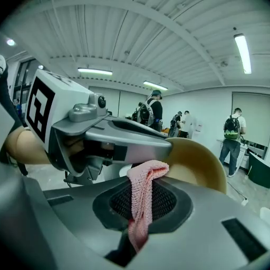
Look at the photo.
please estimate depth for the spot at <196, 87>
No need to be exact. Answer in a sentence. The range from the camera to the spot at <196, 87> is 2.5 m.
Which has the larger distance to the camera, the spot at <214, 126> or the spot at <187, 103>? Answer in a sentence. Of the spot at <214, 126> and the spot at <187, 103>, the camera is farther from the spot at <187, 103>.
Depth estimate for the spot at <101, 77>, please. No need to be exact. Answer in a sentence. Relative to the camera, the spot at <101, 77> sits at a depth of 3.4 m.
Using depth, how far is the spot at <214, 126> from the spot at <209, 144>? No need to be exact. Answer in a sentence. The 3D distance between the spot at <214, 126> and the spot at <209, 144> comes to 0.8 m.
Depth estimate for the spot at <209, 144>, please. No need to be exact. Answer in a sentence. The spot at <209, 144> is at a depth of 2.3 m.
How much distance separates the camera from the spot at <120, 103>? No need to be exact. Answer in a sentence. The camera sees the spot at <120, 103> at a depth of 4.5 m.
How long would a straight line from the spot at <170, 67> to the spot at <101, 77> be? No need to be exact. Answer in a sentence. distance from the spot at <170, 67> to the spot at <101, 77> is roughly 3.2 m
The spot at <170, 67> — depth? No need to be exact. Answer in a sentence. By my estimate, the spot at <170, 67> is 2.0 m from the camera.
